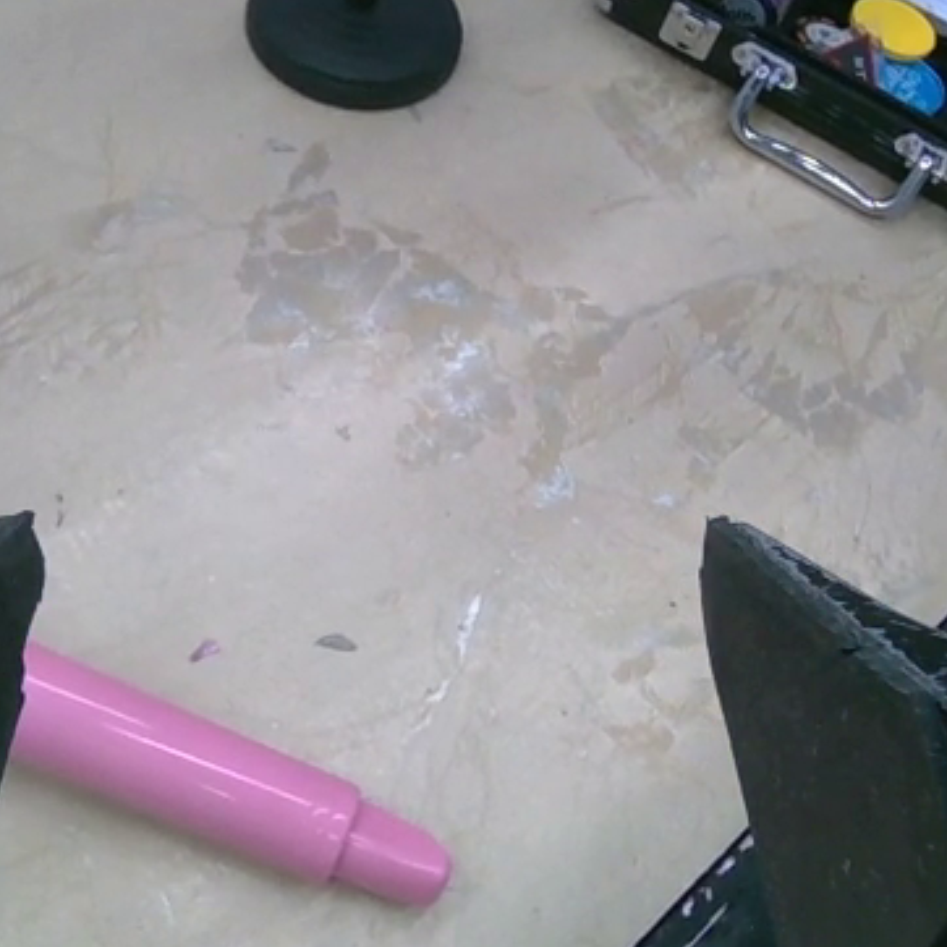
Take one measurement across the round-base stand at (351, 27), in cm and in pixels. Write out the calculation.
Actual size ≈ 10.8 cm
Endpoints: (247, 4), (458, 51)
Apparent size = sqrt((458 - 247)^2 + (51 - 4)^2) = 216 px
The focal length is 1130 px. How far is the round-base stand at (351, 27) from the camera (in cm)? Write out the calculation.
Distance from the camera = focal length * actual size / apparent size = 1130 * 10.8 / 216 = 56.5 cm
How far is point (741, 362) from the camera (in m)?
0.516
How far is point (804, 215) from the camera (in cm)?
57.5
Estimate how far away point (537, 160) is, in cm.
55.9
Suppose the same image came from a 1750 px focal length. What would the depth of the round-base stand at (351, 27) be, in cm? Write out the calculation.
Distance from the camera = focal length * actual size / apparent size = 1750 * 10.8 / 216 = 87.5 cm
